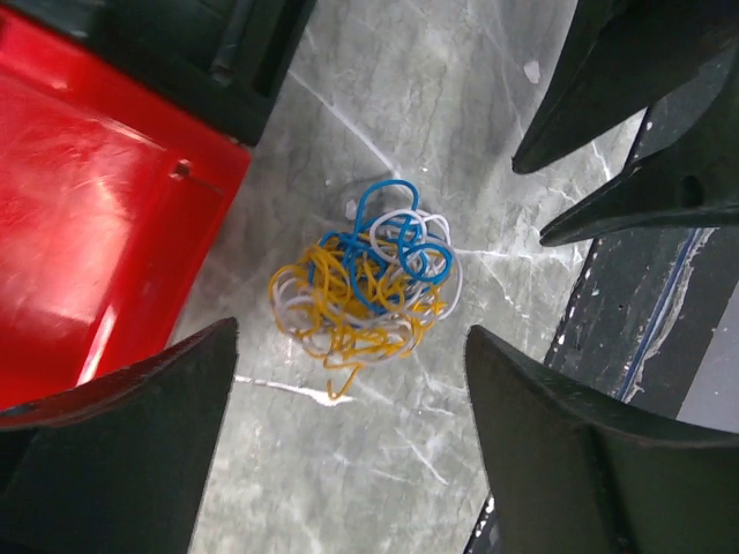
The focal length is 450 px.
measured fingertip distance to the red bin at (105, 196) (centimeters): 10
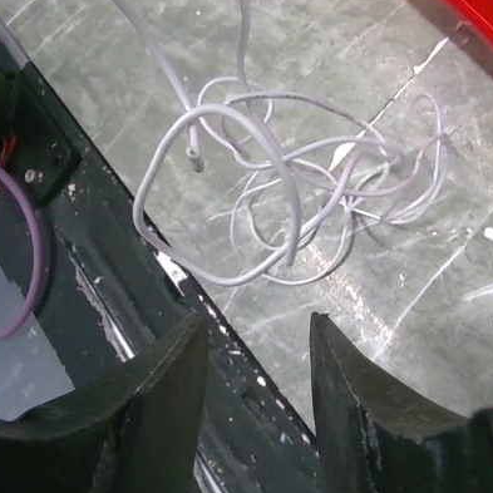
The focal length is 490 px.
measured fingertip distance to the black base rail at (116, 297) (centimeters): 21
